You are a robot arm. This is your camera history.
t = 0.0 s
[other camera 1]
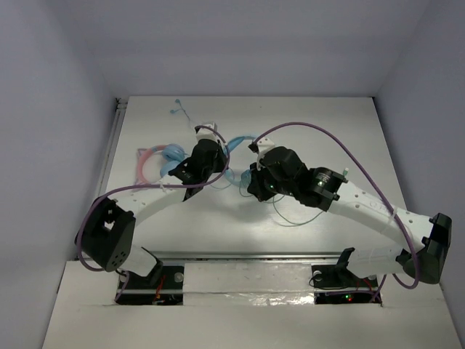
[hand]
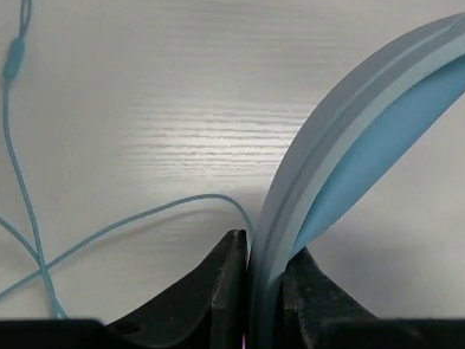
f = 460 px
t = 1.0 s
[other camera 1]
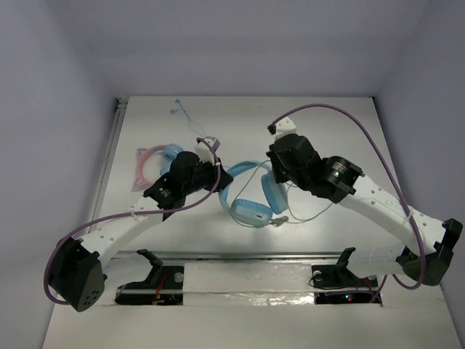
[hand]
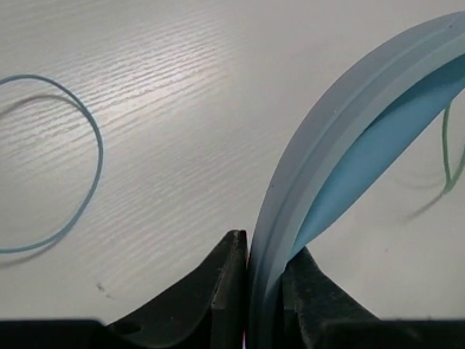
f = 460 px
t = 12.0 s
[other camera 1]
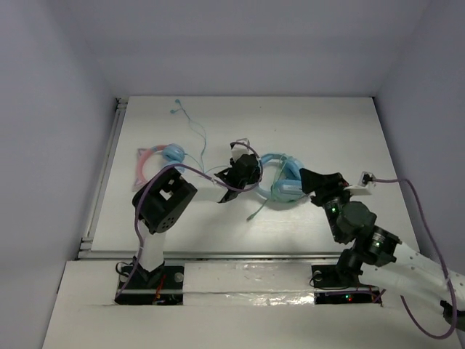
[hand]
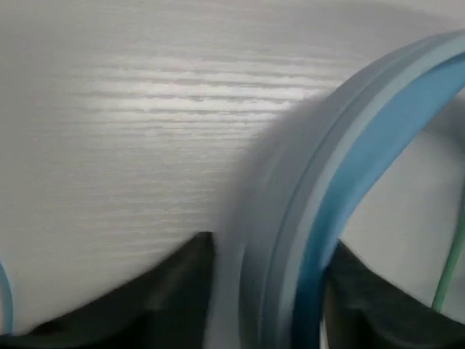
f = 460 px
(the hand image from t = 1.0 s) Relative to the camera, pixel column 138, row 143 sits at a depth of 0.305 m.
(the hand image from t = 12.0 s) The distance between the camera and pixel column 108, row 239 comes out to 0.150 m.
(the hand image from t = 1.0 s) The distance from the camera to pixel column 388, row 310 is 0.348 m.
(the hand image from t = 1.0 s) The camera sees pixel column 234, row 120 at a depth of 0.333 m.
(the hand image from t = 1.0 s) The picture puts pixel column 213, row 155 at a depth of 0.322 m.
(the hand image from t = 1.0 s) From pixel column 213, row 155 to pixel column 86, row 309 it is 0.125 m.
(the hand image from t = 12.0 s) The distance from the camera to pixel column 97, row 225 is 0.150 m.
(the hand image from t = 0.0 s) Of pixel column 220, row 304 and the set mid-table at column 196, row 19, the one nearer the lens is pixel column 220, row 304.
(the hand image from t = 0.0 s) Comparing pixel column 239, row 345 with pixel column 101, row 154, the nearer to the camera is pixel column 239, row 345.
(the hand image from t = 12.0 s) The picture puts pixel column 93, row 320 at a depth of 0.081 m.
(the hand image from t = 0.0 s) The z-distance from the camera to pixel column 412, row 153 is 0.312 m.
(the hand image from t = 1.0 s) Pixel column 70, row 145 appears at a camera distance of 0.290 m.
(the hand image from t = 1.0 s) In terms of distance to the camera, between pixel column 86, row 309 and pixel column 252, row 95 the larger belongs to pixel column 252, row 95.
